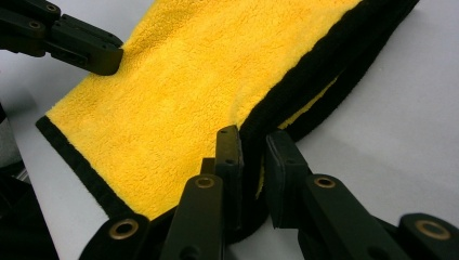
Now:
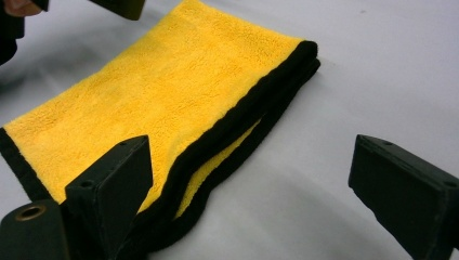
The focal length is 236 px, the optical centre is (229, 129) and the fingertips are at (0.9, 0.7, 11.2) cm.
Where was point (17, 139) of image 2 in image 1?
[62, 126]
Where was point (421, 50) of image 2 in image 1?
out of view
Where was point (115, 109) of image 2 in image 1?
[160, 83]
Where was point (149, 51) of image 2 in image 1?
[185, 6]
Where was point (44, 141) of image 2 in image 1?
[90, 126]
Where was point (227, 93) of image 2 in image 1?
[295, 40]
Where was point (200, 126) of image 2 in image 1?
[263, 81]
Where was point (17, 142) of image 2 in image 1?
[63, 130]
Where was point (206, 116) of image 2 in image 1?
[269, 70]
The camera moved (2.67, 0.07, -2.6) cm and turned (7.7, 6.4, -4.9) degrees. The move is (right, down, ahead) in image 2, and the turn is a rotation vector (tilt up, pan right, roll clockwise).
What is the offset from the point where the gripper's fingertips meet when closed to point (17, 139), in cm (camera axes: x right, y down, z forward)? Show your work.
In image 1: (62, 126)
Lens distortion: small
With the camera's turn undone = (62, 126) rotated by (-7.7, -6.4, 4.9) degrees = (18, 142)
Shift in y = 142 - 139 = 3 px, too small to triangulate
Estimated depth ≈ 18.1 cm
Right of the camera ≈ -16.4 cm
Down from the camera ≈ 0.7 cm
Offset = (right, down, depth) - fingertips = (-16.4, 0.7, 18.1) - (0.9, 0.7, 11.2) = (-17.3, 0.0, 6.9) cm
Would the fingertips close on that exact spot? no
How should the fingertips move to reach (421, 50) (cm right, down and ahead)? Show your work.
In image 1: out of view, so can't triangulate
Estimated depth ≈ 17.0 cm
Right of the camera ≈ 14.0 cm
Down from the camera ≈ -5.8 cm
Offset = (right, down, depth) - fingertips = (14.0, -5.8, 17.0) - (0.9, 0.7, 11.2) = (13.1, -6.5, 5.8) cm
Would the fingertips close on that exact spot? no
